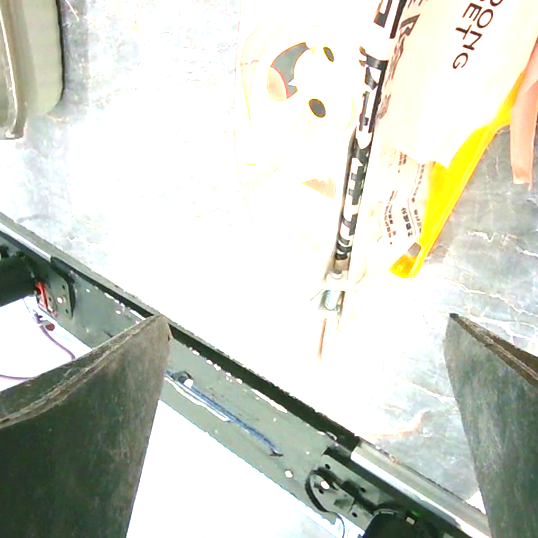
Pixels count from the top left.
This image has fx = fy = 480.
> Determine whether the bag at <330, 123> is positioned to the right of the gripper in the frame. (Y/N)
Y
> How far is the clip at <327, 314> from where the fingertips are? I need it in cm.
7.8
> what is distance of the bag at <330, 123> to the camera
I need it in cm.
22.1
